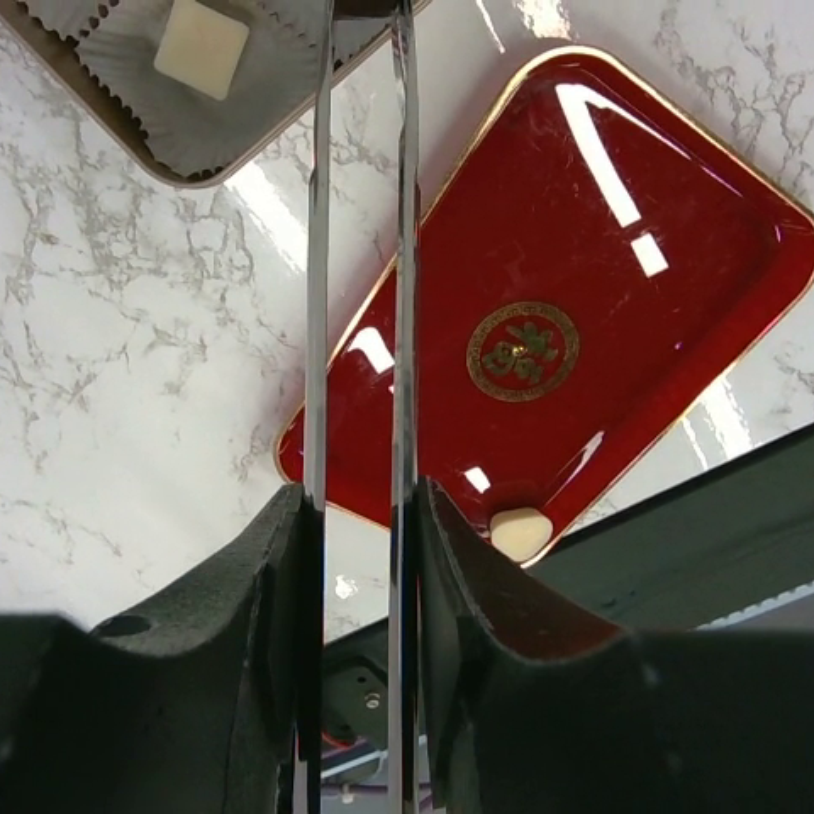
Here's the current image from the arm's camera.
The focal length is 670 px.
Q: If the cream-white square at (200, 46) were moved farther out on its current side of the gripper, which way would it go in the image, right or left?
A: left
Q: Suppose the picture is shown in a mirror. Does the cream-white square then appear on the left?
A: no
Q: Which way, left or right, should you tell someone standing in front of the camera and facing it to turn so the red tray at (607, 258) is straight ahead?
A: left
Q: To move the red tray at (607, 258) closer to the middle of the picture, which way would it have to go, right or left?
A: left
